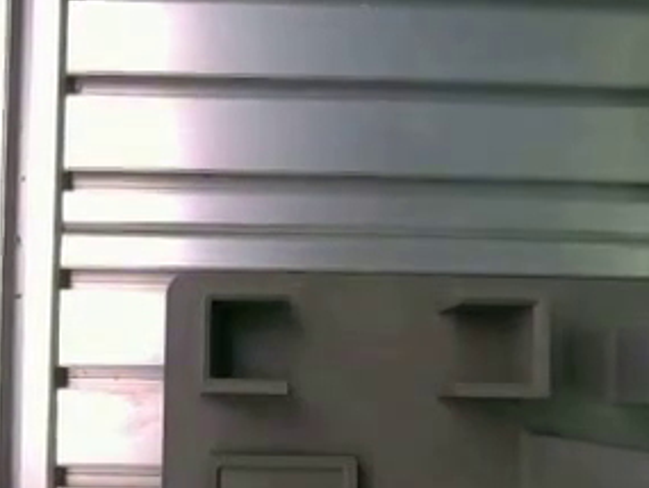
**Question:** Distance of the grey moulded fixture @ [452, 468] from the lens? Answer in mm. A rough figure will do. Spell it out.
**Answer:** Three hundred fifty-five millimetres

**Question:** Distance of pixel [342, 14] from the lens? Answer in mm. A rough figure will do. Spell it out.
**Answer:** Three hundred eighty-six millimetres

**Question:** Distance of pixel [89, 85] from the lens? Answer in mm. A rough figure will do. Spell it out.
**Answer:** Three hundred seventy-five millimetres

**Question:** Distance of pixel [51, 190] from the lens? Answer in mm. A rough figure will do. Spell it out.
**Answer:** Three hundred sixty-four millimetres

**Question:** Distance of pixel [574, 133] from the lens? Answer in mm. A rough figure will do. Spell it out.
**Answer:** Three hundred eighty-seven millimetres

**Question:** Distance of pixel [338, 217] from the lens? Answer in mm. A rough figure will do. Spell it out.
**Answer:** Three hundred seventy-four millimetres

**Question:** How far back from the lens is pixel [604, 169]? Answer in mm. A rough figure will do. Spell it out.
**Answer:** Three hundred eighty-five millimetres

